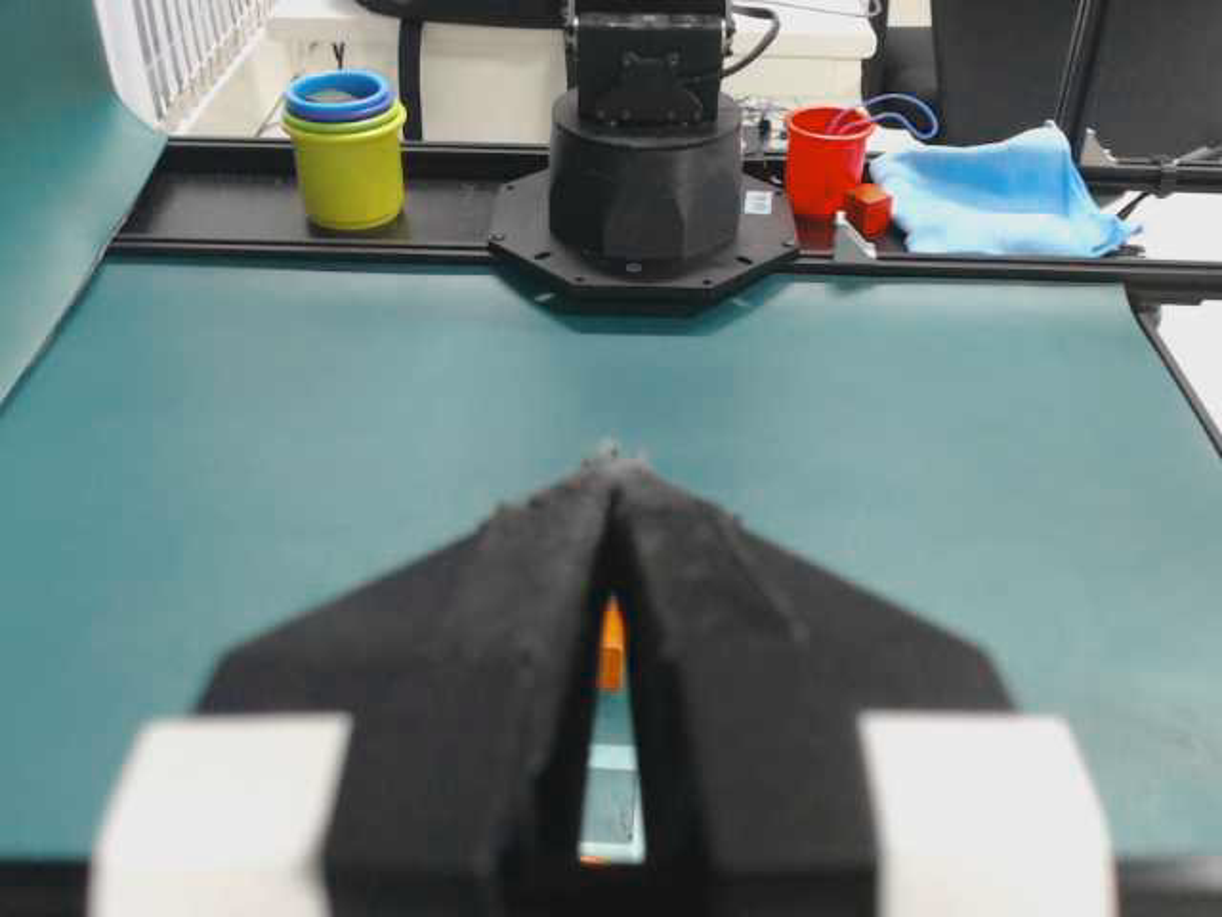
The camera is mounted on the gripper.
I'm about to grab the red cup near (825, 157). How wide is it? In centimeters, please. 5.6 cm.
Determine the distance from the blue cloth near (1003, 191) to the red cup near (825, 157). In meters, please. 0.147 m.
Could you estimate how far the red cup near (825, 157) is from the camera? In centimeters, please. 87.4 cm.
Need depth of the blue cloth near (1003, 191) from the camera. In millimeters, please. 911 mm.
